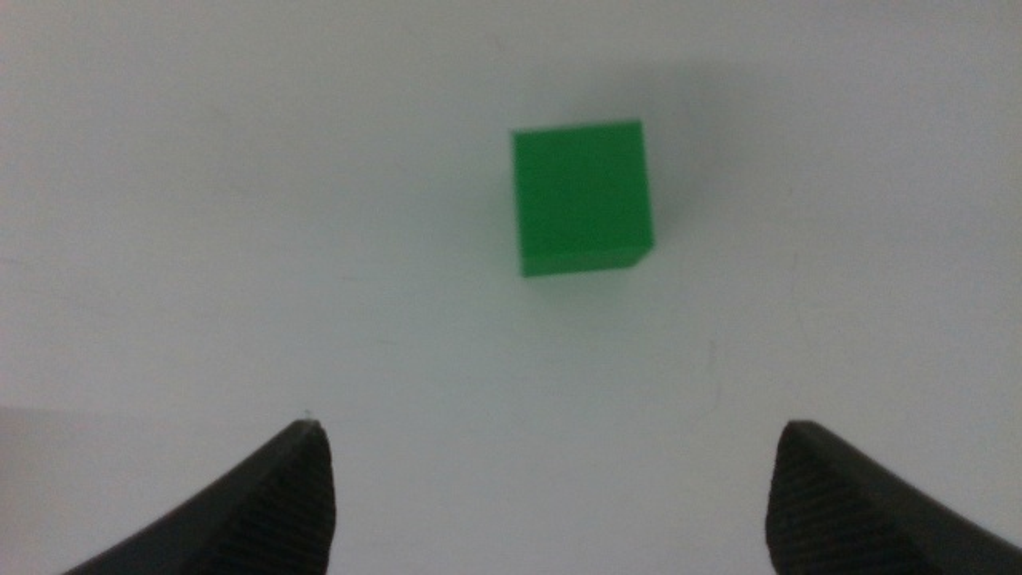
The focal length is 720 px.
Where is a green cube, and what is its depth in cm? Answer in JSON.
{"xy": [583, 198], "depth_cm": 26.2}
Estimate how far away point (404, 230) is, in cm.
31.4
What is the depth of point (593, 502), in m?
0.298
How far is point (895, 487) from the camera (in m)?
0.093
